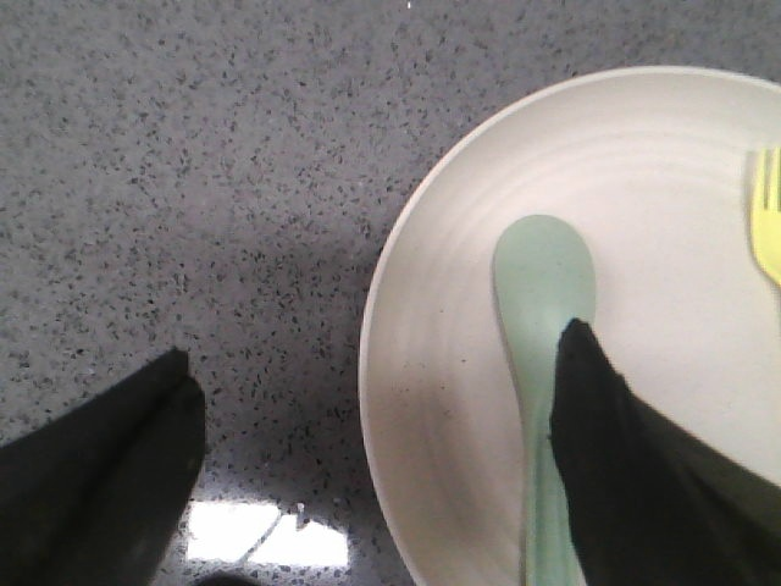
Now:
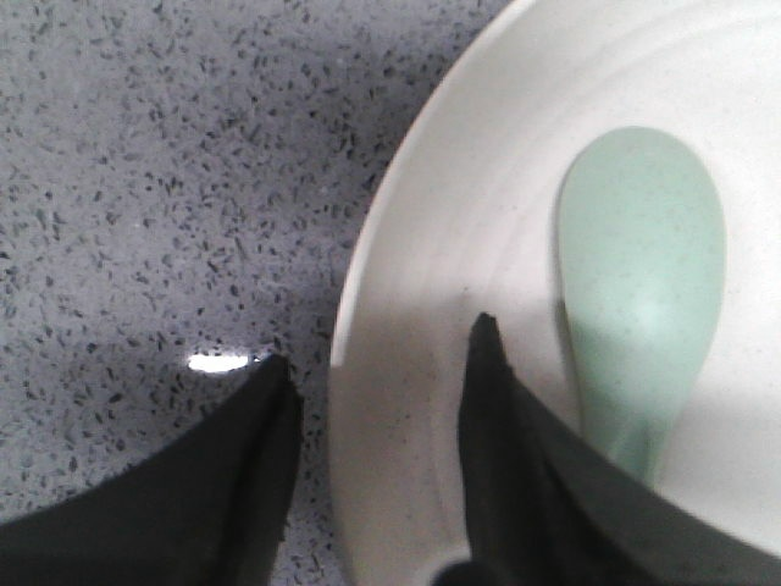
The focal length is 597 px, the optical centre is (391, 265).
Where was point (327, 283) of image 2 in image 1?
[349, 315]
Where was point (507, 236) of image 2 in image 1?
[460, 281]
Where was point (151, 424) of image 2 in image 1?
[236, 409]
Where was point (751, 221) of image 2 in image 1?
[610, 269]
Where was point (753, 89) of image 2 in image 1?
[600, 192]
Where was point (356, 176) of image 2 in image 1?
[366, 250]
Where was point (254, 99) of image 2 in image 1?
[304, 207]
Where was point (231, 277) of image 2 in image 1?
[289, 313]
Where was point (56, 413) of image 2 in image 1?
hidden
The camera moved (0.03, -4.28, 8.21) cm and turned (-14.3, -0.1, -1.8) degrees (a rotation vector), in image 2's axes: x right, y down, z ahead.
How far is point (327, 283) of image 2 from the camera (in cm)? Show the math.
Match in image 1: (349, 315)
Lens distortion: small
Corrected for the turn = (349, 315) rotated by (14.3, 0.1, 1.8) degrees = (350, 164)
Shift in y = 164 − 283 = -119 px
Pixels from centre = 164 − 265 = -101 px
Depth = (focal length × move down − pixels from centre × move ahead) ÷ shift = (597 × (-4.28) − (-101) × 8.21) ÷ (-119) = (-2555.16 − (-829.21)) ÷ (-119) = -1725.95 ÷ (-119) = 14.5 cm
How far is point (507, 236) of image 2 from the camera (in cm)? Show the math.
Match in image 1: (460, 281)
Lens distortion: small
Corrected for the turn = (460, 281) rotated by (14.3, 0.1, 1.8) degrees = (465, 132)
Shift in y = 132 − 236 = -104 px
Pixels from centre = 132 − 265 = -133 px
Depth = (focal length × move down − pixels from centre × move ahead) ÷ shift = (597 × (-4.28) − (-133) × 8.21) ÷ (-104) = (-2555.16 − (-1091.93)) ÷ (-104) = -1463.23 ÷ (-104) = 14.1 cm
